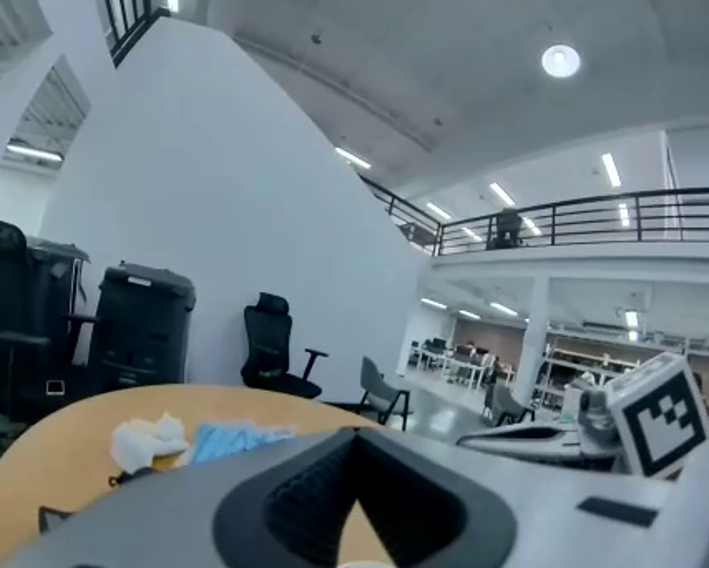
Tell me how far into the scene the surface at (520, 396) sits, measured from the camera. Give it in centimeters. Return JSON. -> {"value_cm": 285.9}
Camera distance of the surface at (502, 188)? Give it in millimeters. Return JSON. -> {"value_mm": 4710}
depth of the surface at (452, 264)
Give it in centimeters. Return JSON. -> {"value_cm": 452.0}
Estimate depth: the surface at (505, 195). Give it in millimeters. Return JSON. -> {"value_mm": 4781}
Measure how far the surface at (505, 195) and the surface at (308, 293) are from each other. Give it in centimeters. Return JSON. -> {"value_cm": 481.6}
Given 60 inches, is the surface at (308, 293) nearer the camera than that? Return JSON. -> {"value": false}
